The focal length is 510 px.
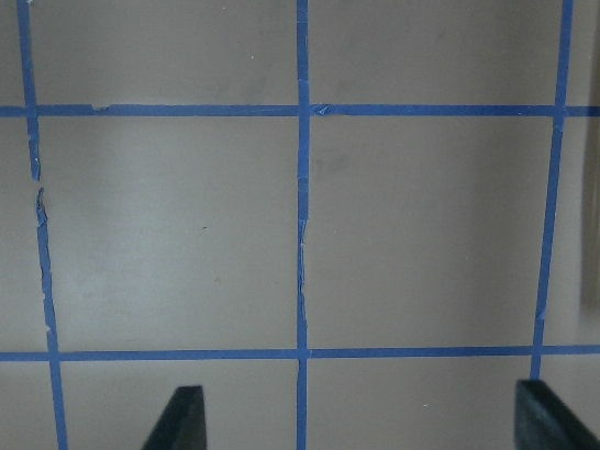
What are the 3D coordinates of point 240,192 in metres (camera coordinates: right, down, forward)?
(-0.056, -0.030, 0.480)

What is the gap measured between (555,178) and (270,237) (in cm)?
27.7

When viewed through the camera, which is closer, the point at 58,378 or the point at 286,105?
the point at 286,105

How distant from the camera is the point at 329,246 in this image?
49.1 centimetres

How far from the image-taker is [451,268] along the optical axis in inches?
19.53

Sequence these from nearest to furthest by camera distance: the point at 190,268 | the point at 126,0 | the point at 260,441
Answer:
the point at 126,0 → the point at 190,268 → the point at 260,441

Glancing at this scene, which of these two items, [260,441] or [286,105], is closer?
[286,105]

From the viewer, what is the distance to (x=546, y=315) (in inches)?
19.94

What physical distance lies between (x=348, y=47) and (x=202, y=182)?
0.595 feet

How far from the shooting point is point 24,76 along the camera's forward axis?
457 millimetres

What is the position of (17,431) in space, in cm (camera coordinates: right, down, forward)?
(-28.7, 21.0, 53.4)

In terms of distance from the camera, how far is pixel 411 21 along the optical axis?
446mm

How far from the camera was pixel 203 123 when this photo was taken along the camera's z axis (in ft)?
1.53

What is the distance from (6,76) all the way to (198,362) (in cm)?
31.8

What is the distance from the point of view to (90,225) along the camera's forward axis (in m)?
0.49

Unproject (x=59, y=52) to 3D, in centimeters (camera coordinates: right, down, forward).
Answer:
(-21.1, -15.2, 45.2)

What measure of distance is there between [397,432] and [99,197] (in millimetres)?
380

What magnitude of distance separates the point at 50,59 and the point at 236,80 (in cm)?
16.4

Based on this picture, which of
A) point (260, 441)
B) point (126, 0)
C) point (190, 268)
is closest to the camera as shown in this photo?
point (126, 0)

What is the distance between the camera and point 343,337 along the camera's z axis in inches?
20.13

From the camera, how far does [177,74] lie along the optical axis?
45.6 centimetres

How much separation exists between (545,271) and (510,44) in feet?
0.72

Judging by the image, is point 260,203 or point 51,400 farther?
point 51,400
